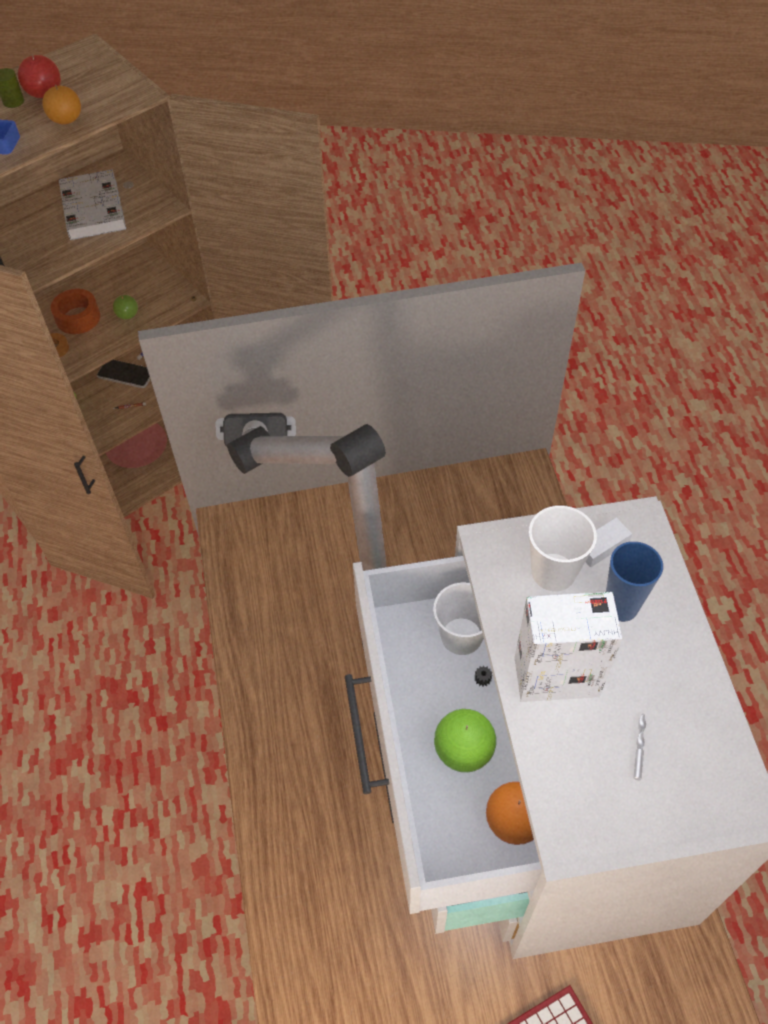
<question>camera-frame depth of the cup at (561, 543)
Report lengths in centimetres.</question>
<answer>Approximately 139cm.</answer>
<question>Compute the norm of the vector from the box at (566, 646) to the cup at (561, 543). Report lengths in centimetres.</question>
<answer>Approximately 25cm.</answer>
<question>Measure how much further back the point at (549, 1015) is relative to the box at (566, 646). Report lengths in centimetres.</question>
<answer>Approximately 30cm.</answer>
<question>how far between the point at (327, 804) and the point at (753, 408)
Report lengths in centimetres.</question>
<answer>Approximately 206cm.</answer>
